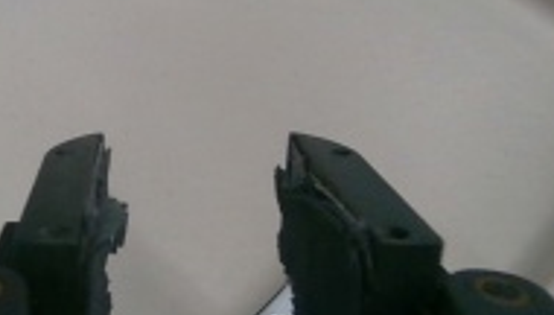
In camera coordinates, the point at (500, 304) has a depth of 7.3 cm.
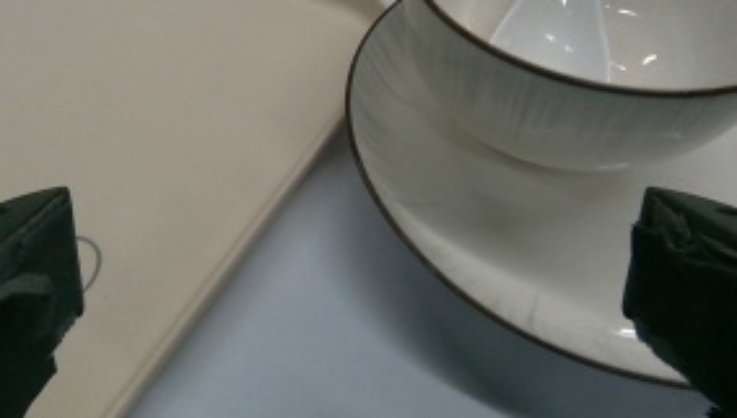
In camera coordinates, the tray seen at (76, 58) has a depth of 23.3 cm.
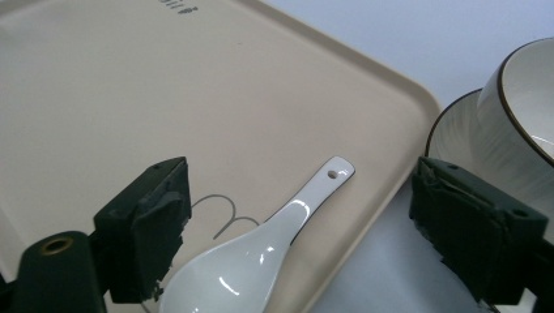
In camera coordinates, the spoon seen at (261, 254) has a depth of 15.0 cm.
